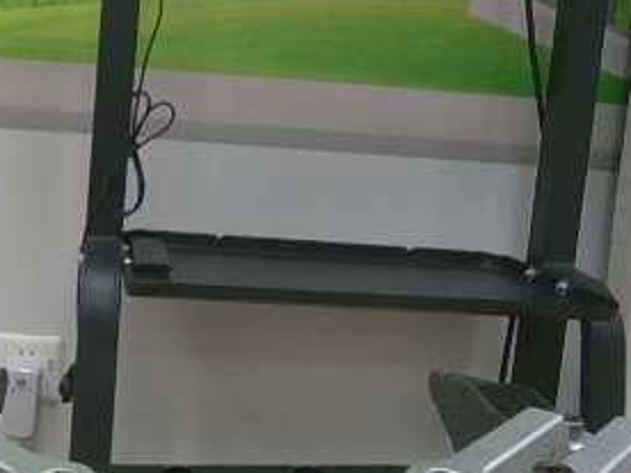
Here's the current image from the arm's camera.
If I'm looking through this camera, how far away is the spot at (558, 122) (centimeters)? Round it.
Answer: 107 cm
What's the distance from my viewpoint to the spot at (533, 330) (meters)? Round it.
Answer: 1.10 m
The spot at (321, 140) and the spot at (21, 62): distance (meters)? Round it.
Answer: 0.38 m
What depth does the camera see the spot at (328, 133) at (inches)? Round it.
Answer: 44 in
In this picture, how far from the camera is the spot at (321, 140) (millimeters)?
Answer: 1126 mm
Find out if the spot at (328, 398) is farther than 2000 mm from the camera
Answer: nope
